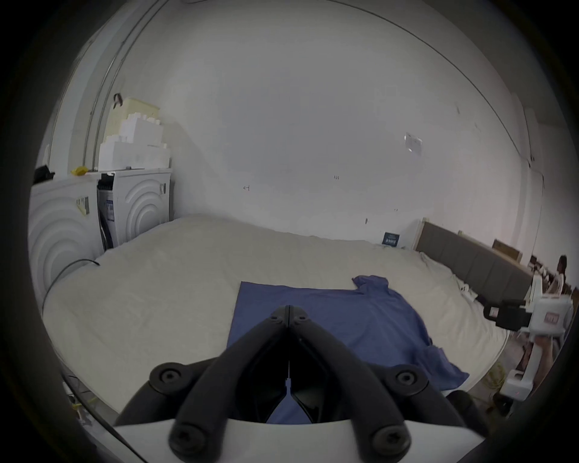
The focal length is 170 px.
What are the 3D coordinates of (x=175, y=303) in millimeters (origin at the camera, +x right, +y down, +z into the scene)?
(-320, 201, 386)

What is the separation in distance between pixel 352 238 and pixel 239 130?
48.44 inches

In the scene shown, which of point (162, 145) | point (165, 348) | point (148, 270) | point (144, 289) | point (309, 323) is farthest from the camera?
point (162, 145)

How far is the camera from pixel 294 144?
3.719ft

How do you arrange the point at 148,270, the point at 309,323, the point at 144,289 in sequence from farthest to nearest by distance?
the point at 148,270, the point at 144,289, the point at 309,323

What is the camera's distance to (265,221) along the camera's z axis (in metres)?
1.29

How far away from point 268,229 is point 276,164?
1.572 ft

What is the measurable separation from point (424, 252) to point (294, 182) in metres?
1.26

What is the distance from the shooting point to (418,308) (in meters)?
0.53

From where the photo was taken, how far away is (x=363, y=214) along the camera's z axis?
131.4 centimetres

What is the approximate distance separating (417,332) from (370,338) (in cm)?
20.5

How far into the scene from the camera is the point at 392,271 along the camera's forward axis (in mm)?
840

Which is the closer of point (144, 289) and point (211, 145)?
point (144, 289)

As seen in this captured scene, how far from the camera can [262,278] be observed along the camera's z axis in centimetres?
60.7

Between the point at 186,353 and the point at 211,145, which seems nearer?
the point at 186,353

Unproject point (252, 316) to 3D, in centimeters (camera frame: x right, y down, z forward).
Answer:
(-10.2, 23.1, 42.4)

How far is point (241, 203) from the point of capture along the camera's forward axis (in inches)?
49.03

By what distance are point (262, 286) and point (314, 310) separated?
0.19m

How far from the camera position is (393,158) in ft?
3.88

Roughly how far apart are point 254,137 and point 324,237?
3.067ft

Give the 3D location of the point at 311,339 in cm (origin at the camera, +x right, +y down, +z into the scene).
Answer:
(1.0, 5.1, 7.0)

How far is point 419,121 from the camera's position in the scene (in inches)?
42.07

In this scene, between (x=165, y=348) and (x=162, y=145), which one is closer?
(x=165, y=348)
